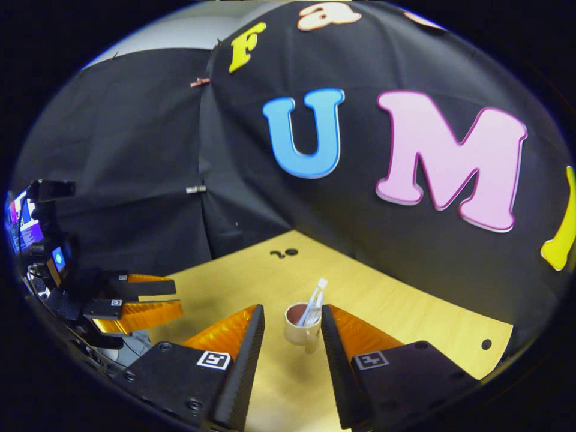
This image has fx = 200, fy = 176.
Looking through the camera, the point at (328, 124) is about 46 cm away.
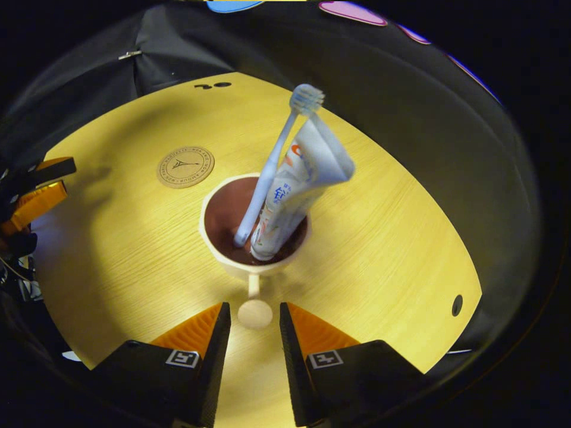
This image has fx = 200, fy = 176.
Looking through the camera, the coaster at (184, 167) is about 26 cm away.
